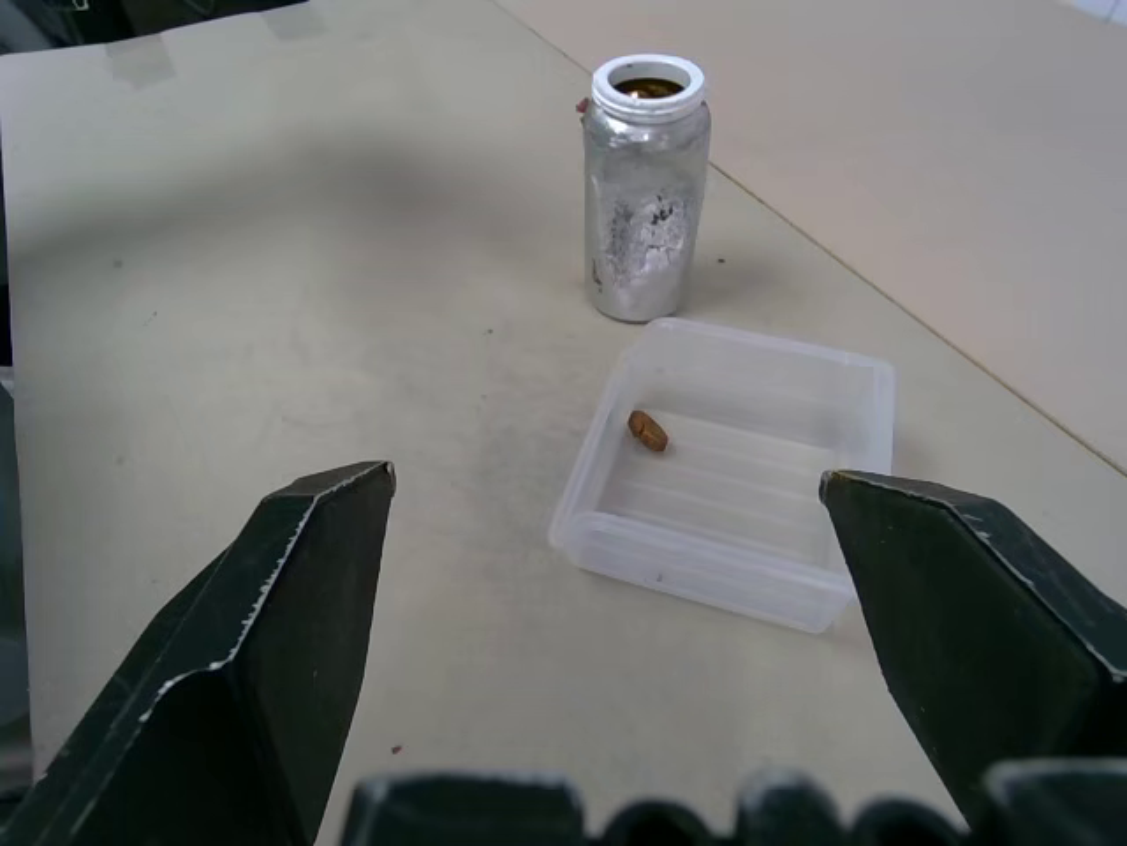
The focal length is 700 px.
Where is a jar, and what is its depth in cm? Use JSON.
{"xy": [647, 122], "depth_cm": 28.0}
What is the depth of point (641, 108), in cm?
27.8
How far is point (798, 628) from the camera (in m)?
0.230
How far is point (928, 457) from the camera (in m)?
0.275
